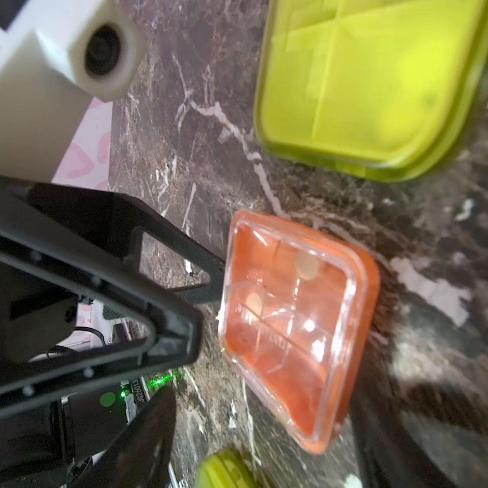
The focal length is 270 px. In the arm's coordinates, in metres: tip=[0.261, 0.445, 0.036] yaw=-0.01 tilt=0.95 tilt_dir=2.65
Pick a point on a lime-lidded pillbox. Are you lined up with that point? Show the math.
Lime-lidded pillbox: pixel (371, 73)
Spot straight below the gripper: (285, 388)
Offset right in the image ≈ 0.033 m
Offset up in the image ≈ 0.091 m
Image right, in the arm's axes = (cos(yaw), sin(yaw)) = (cos(-0.01), sin(-0.01)) = (1.000, -0.010)
Image up, in the arm's axes = (-sin(yaw), cos(yaw)) = (0.010, 1.000)
Move = offset right × image right + offset up × image up = 0.033 × (1.000, -0.010) + 0.091 × (0.010, 1.000) = (0.034, 0.091) m
New position = tip + move = (0.261, 0.445) + (0.034, 0.091) = (0.295, 0.536) m
Length of the move = √(0.034² + 0.091²) = 0.097 m
Lined up (within 0.02 m)? 0.097 ≥ 0.02, so no
